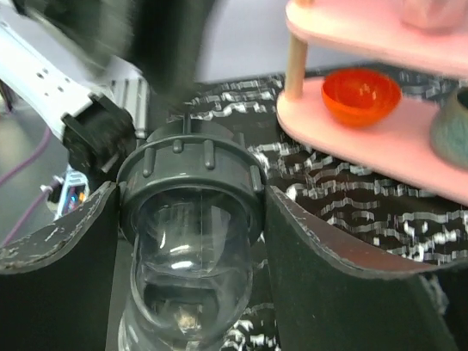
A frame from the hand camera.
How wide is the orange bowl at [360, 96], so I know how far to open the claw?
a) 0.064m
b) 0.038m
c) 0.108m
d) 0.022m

c)

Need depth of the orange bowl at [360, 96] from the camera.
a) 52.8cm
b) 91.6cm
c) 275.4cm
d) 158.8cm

a)

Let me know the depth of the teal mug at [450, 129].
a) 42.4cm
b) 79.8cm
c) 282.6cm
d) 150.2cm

a)

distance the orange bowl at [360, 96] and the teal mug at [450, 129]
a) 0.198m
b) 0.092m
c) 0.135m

c)

